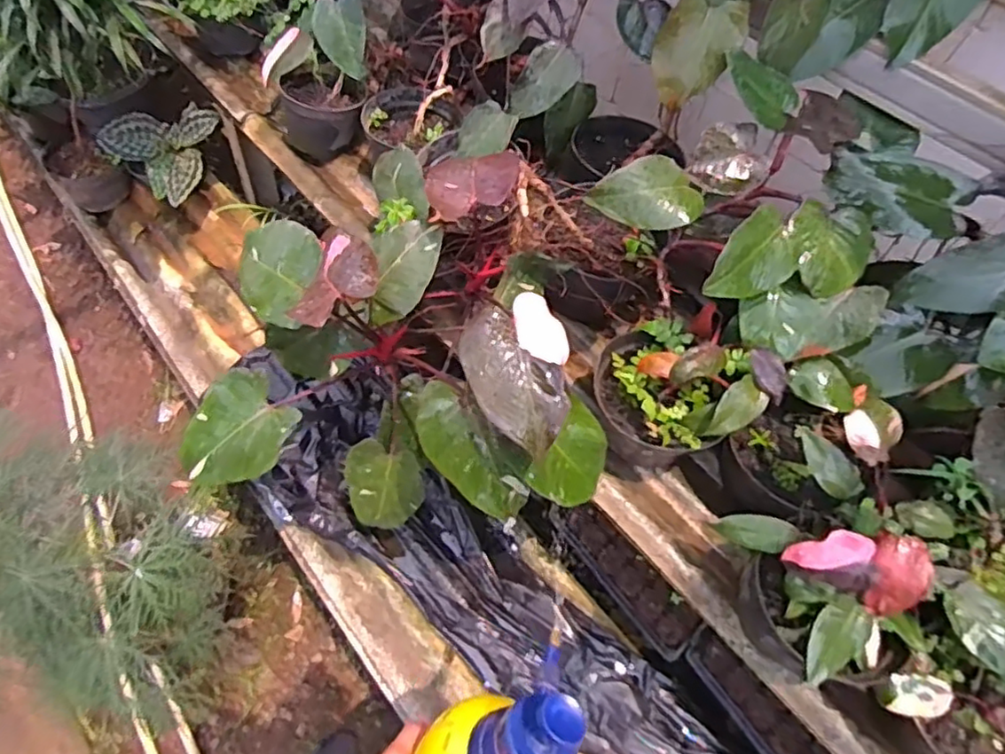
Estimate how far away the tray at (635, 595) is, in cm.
105.8
